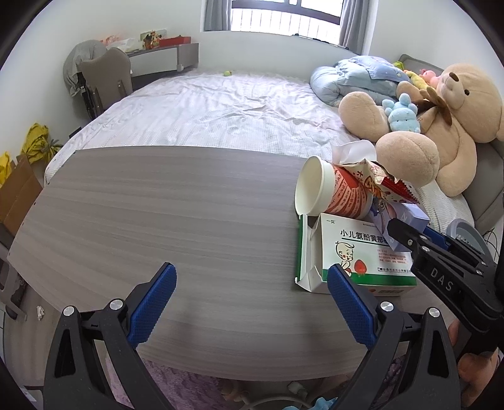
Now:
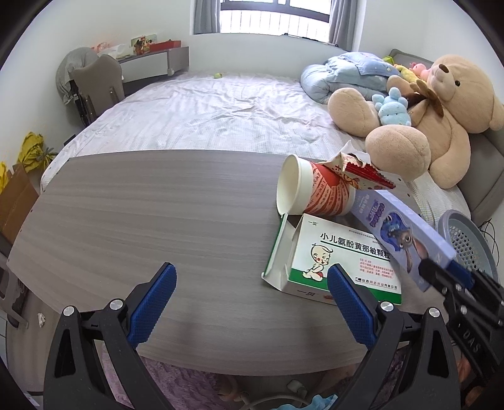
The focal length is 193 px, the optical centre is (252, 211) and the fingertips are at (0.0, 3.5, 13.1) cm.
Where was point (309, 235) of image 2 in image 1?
[330, 233]
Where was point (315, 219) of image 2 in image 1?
[335, 220]
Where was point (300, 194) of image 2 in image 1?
[322, 195]
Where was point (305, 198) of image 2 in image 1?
[327, 198]
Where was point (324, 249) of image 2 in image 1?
[347, 246]
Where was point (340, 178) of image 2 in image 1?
[358, 182]
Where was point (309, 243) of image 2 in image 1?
[332, 241]
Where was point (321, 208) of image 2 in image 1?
[341, 210]
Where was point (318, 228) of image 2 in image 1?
[337, 226]
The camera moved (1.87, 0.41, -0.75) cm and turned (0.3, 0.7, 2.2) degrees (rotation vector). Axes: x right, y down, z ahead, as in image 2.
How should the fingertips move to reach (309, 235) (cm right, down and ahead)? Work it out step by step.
In image 1: (330, 233)
Lens distortion: too large to triangulate
Depth by eye ≈ 18.0 cm
Right of the camera ≈ 5.5 cm
Down from the camera ≈ 2.3 cm
Offset = (right, down, depth) - fingertips = (5.5, 2.3, 18.0) - (0.0, 3.5, 13.1) = (5.5, -1.2, 4.9) cm
Between the fingers? no
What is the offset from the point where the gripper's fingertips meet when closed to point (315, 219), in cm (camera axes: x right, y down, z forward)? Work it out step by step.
In image 1: (335, 220)
Lens distortion: too large to triangulate
Depth by eye ≈ 19.3 cm
Right of the camera ≈ 6.5 cm
Down from the camera ≈ 0.9 cm
Offset = (right, down, depth) - fingertips = (6.5, 0.9, 19.3) - (0.0, 3.5, 13.1) = (6.5, -2.6, 6.2) cm
Between the fingers? no
